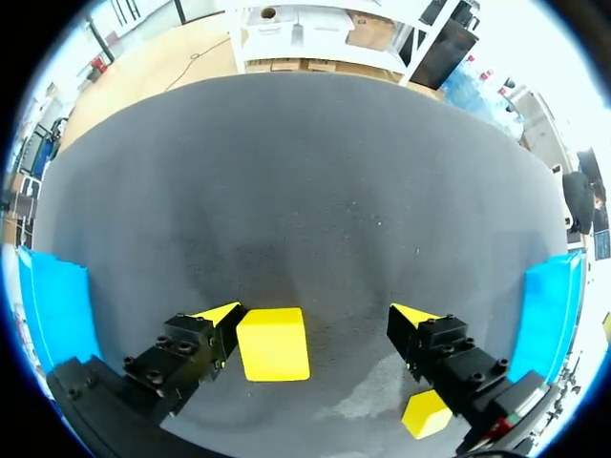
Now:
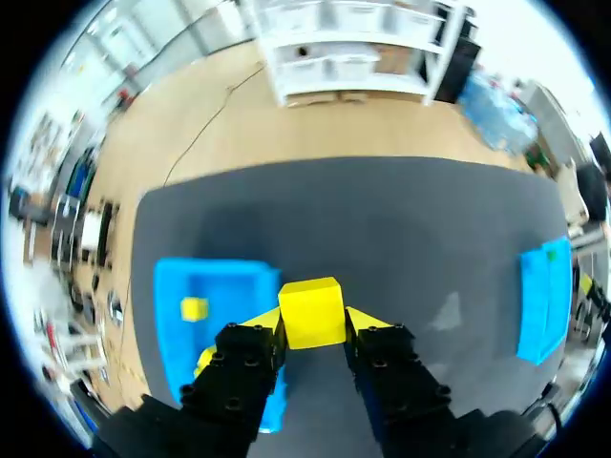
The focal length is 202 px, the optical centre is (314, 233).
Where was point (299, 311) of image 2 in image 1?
moved
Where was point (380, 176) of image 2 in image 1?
[251, 98]
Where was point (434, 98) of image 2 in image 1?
[414, 80]
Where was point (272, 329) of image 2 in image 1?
on the gripper
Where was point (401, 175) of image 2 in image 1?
[297, 94]
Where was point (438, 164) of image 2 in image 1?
[386, 89]
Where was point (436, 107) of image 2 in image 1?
[415, 89]
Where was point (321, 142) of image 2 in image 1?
hidden
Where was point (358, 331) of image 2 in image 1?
on the gripper
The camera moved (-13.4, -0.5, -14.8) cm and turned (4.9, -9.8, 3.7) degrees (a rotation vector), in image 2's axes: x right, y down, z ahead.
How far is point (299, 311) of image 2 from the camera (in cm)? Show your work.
Same point in image 1: it moved, so can't triangulate
Depth ~ 11.8 cm
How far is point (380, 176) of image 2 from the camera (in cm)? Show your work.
Same point in image 1: (251, 98)
Lens distortion: too large to triangulate
Depth ~ 29.0 cm
